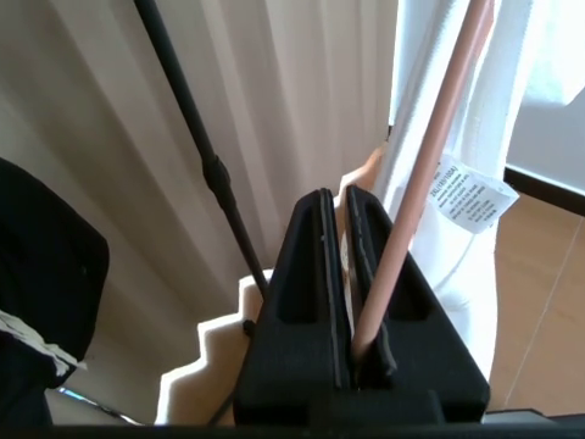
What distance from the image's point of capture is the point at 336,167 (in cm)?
139.0

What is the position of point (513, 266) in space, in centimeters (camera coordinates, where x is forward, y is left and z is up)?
(129.2, -74.1, -15.7)

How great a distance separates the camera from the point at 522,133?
128.2 cm

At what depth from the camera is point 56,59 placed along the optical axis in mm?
522

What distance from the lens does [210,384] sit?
1145mm

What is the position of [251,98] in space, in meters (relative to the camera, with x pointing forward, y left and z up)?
(0.873, 0.089, 0.267)

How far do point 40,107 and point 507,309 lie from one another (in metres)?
1.280

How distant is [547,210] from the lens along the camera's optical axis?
1.407 m

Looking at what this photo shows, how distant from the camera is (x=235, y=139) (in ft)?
2.941

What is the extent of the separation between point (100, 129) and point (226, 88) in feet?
0.891

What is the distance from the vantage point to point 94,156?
2.092 feet

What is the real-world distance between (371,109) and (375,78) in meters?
0.116

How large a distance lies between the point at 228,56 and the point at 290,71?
21.8 centimetres

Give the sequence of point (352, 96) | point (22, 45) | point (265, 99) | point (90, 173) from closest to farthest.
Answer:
point (22, 45) → point (90, 173) → point (265, 99) → point (352, 96)

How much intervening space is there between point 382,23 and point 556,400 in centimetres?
117.6

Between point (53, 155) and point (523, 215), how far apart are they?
1453mm

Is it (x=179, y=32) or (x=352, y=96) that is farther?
(x=352, y=96)

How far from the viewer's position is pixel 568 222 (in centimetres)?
135.8

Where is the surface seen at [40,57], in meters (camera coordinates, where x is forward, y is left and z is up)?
(0.507, 0.317, 0.204)

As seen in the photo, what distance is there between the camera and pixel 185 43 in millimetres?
671

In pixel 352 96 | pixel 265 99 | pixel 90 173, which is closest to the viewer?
pixel 90 173

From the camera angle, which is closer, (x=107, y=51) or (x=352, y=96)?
(x=107, y=51)
